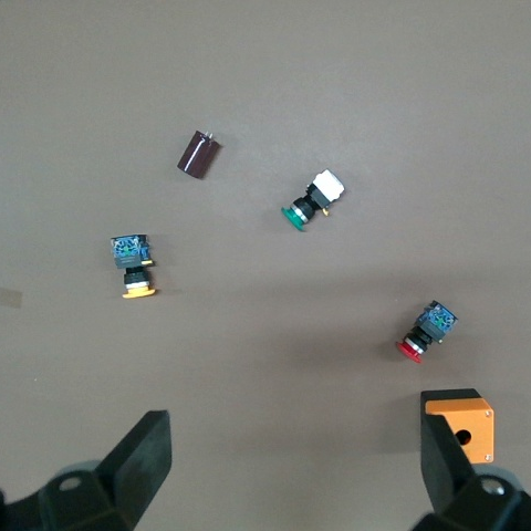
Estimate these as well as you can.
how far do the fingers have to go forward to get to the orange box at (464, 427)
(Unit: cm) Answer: I'd say 34.0 cm.
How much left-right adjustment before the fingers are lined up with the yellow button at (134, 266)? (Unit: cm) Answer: Just about 22.5 cm left.
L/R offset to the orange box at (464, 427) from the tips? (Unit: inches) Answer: About 7.1 in right, I think.
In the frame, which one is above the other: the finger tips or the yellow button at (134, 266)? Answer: In the frame, the yellow button at (134, 266) is above the finger tips.
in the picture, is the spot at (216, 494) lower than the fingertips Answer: Yes.
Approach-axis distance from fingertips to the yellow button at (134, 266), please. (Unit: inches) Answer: Around 14.6 in forward.
